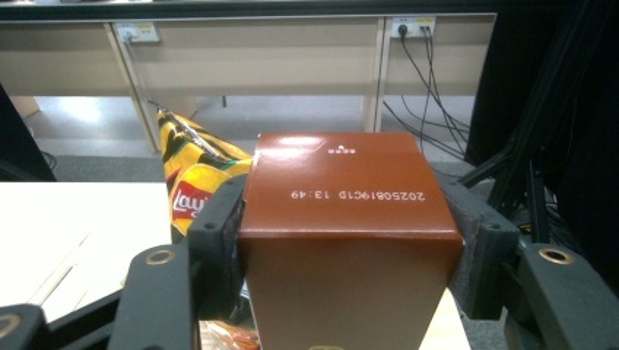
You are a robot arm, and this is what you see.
[request] Checking: how far is pixel [365, 117] from pixel [38, 169]?
A) 1.53 m
B) 2.81 m
[reply] A
[request] In terms of depth, which comes first from the camera: the brown box near [349, 219] or pixel [365, 117]?
A) the brown box near [349, 219]
B) pixel [365, 117]
[reply] A
[request] What's the camera depth reading for pixel [19, 197]?
A) 0.46 m
B) 0.24 m
[reply] A
[request] How far is the brown box near [349, 219] away from pixel [556, 150]?
A) 1.34 m
B) 6.70 m
C) 2.30 m
D) 3.92 m
[reply] A
